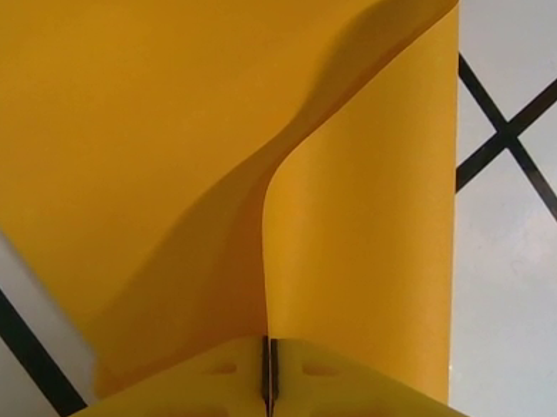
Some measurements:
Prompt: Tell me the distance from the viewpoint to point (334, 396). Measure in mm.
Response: 74 mm.

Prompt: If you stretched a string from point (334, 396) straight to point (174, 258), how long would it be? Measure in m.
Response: 0.036 m.

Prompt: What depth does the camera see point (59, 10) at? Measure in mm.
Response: 92 mm.

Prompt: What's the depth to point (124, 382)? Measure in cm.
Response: 9.1 cm.

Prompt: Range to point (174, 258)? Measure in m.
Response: 0.095 m.

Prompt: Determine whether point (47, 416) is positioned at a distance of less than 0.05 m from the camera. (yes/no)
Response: No.

